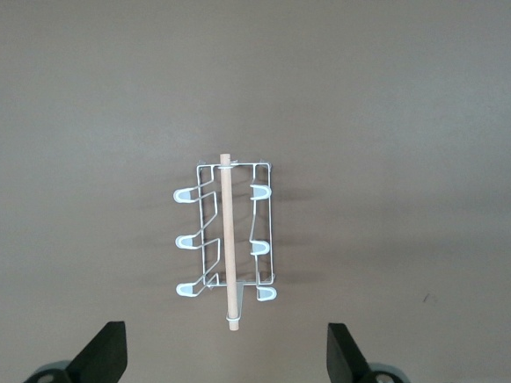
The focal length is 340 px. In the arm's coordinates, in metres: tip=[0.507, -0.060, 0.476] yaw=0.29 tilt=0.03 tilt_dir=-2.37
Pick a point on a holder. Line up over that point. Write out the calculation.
Holder: pixel (260, 248)
Going straight down, the gripper lands at: (250, 221)
Error right in the image ≈ 0.017 m
Error up in the image ≈ -0.020 m
Image right, in the arm's axes = (cos(yaw), sin(yaw)) = (cos(0.29), sin(0.29)) = (0.958, 0.286)
Image up, in the arm's axes = (-sin(yaw), cos(yaw)) = (-0.286, 0.958)
Move = error right × image right + error up × image up = 0.017 × (0.958, 0.286) + (-0.020) × (-0.286, 0.958) = (0.022, -0.014) m
Target = tip + move = (0.507, -0.060) + (0.022, -0.014) = (0.529, -0.074) m
Length of the move = √(0.022² + (-0.014)²) = 0.026 m
Lined up to begin with (within 0.02 m)? 0.026 ≥ 0.02, so no
